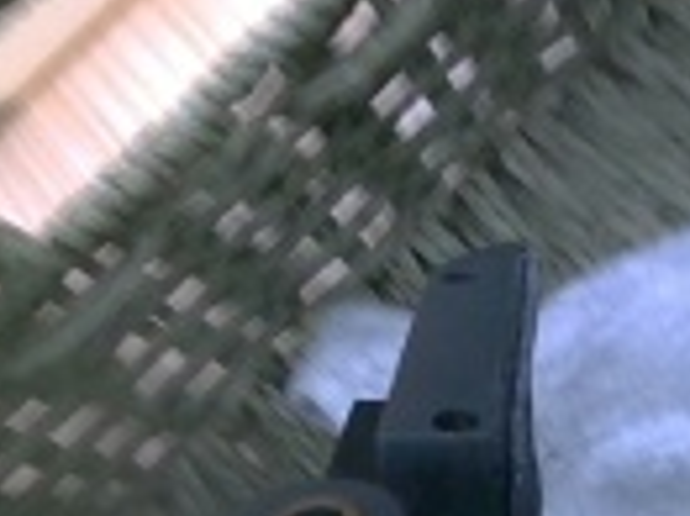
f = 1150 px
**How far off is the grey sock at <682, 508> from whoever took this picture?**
around 0.154 m

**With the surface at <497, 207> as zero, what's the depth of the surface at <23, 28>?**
around 0.064 m

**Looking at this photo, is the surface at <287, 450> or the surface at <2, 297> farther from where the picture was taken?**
the surface at <287, 450>

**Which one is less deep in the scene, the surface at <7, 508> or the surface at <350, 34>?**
the surface at <350, 34>

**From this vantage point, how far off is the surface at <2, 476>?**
around 0.181 m

